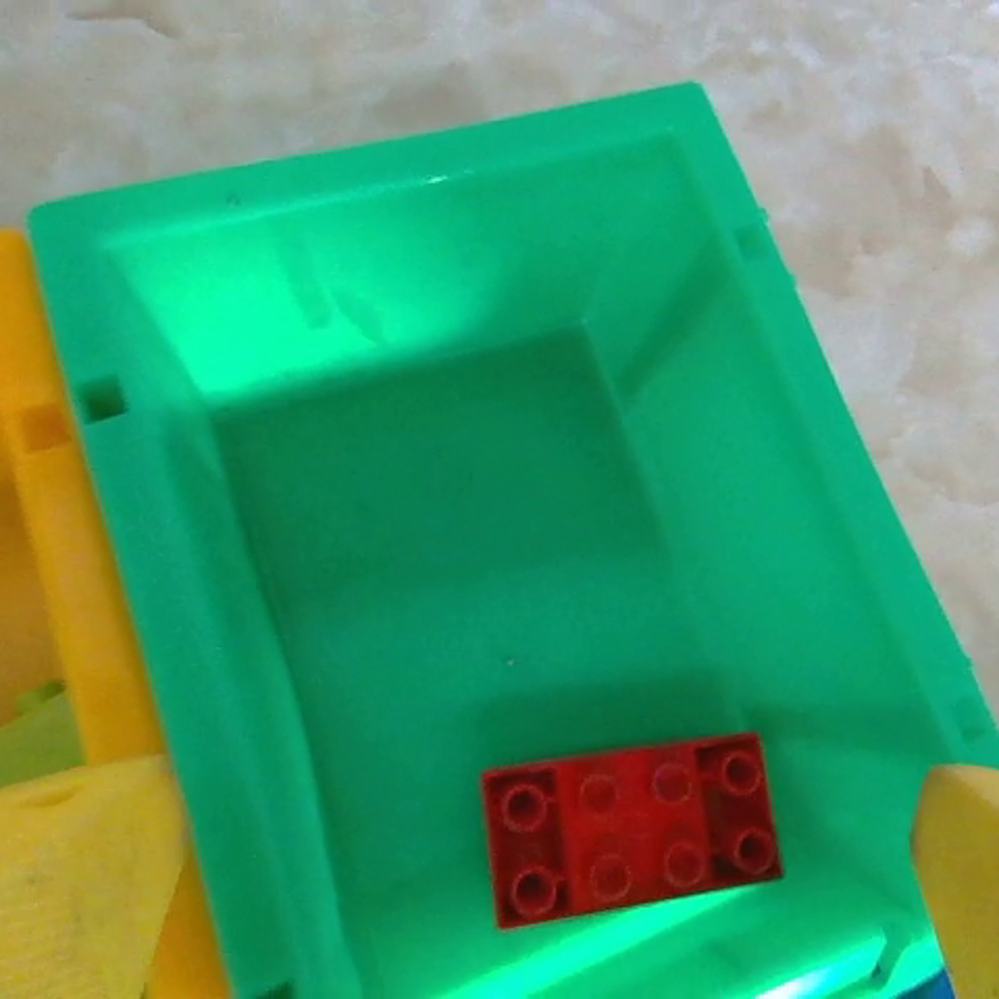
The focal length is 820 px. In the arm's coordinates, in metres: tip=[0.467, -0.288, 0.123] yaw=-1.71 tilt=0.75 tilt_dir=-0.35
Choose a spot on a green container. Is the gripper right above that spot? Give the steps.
Green container: at (483, 473)
Where the gripper would land: (463, 770)
Offset right in the picture ≈ 0.002 m
Offset up in the picture ≈ 0.072 m
Picture right, in the arm's axes = (cos(yaw), sin(yaw)) = (cos(-1.71), sin(-1.71)) = (-0.139, -0.990)
Picture up, in the arm's axes = (-sin(yaw), cos(yaw)) = (0.990, -0.139)
Move = offset right × picture right + offset up × picture up = 0.002 × (-0.139, -0.990) + 0.072 × (0.990, -0.139) = (0.071, -0.012) m
Goal = tip + move = (0.467, -0.288) + (0.071, -0.012) = (0.538, -0.300) m
Distance to move = √(0.071² + (-0.012)²) = 0.072 m
Lined up (within 0.02 m)? 0.072 ≥ 0.02, so no
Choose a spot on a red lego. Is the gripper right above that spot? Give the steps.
Red lego: at (631, 827)
Where the gripper would land: (463, 770)
Offset right in the picture ≈ 0.034 m
Offset up in the picture ≈ -0.010 m
Picture right, in the arm's axes = (cos(yaw), sin(yaw)) = (cos(-1.71), sin(-1.71)) = (-0.139, -0.990)
Picture up, in the arm's axes = (-sin(yaw), cos(yaw)) = (0.990, -0.139)
Move = offset right × picture right + offset up × picture up = 0.034 × (-0.139, -0.990) + (-0.010) × (0.990, -0.139) = (-0.015, -0.032) m
Goal = tip + move = (0.467, -0.288) + (-0.015, -0.032) = (0.452, -0.320) m
Distance to move = √((-0.015)² + (-0.032)²) = 0.035 m
Lined up (within 0.02 m)? 0.035 ≥ 0.02, so no
